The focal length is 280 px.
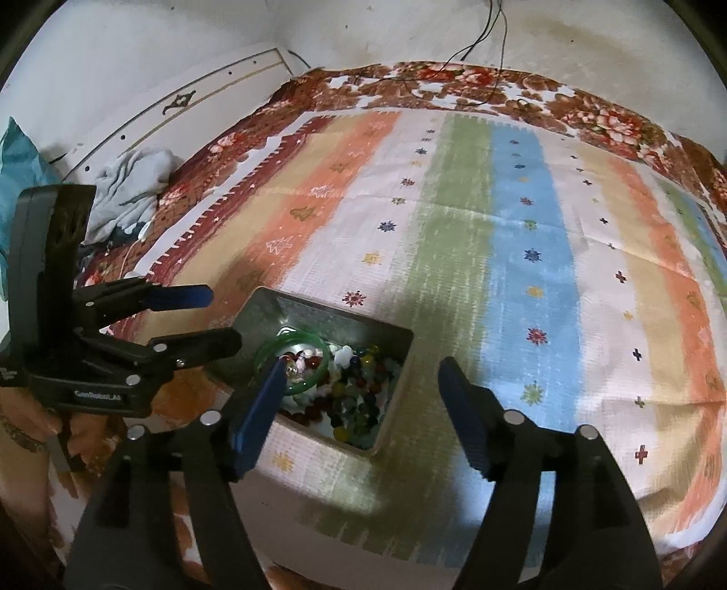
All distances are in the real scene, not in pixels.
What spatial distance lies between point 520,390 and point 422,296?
5.43 inches

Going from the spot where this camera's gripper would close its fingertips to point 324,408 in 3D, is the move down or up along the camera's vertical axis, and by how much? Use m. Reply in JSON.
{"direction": "down", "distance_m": 0.063}

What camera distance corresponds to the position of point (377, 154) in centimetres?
48.6

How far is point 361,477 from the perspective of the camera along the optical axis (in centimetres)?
18.9

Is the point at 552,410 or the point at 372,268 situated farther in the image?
the point at 372,268

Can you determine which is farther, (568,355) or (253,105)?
(253,105)

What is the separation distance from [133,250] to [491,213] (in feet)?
2.060

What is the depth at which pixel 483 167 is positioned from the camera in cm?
42.4

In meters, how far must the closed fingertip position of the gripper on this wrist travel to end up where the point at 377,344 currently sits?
0.096

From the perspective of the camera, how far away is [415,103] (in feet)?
2.135

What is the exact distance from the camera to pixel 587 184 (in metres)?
0.369

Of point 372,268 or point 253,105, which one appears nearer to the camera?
point 372,268

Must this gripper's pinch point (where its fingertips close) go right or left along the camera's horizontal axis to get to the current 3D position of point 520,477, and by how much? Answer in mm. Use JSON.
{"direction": "right", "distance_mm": 38}

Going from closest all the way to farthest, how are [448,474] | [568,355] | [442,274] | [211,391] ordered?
[448,474], [568,355], [211,391], [442,274]

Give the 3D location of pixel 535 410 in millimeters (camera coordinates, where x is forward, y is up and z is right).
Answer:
(193, -102, 149)

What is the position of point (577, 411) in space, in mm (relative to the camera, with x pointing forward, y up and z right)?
(182, -107, 195)

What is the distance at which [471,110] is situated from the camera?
0.591m

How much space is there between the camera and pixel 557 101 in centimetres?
57.1

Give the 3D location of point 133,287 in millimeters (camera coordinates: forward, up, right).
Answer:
(155, 4, -171)

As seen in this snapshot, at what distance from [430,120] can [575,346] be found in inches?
23.21

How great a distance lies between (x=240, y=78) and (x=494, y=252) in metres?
1.126

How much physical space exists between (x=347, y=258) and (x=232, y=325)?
0.546 feet

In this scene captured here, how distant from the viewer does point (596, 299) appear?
9.61 inches

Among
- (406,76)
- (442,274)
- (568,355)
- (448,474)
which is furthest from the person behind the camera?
(406,76)

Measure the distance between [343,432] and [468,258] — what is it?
0.230m

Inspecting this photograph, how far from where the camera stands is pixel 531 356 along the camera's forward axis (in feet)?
0.735

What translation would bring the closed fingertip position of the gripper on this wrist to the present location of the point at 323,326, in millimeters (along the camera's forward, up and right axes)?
(112, 8, -36)
